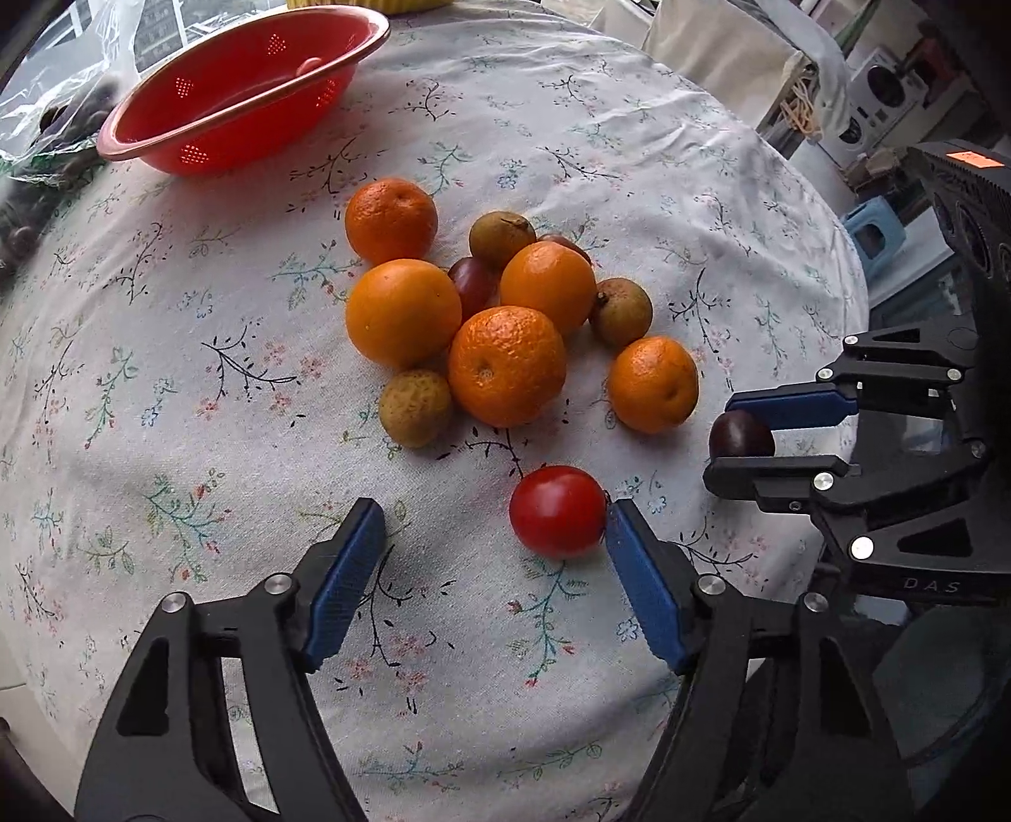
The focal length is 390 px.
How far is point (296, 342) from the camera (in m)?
0.14
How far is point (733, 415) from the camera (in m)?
0.13
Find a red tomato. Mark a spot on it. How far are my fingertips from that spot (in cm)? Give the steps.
Where the fingertips would meet: pixel (492, 507), depth: about 13.1 cm
Red tomato: pixel (558, 509), depth: about 11.5 cm
Forward = object depth - fingertip depth = 11.5 - 13.1 = -1.6 cm
Right of the fingertips: about 2.0 cm
Down from the fingertips: about -0.3 cm
Total distance = sqrt(forward^2 + right^2 + down^2) = sqrt((-1.6)^2 + 2.0^2 + (-0.3)^2) = 2.6 cm
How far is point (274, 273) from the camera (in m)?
0.15
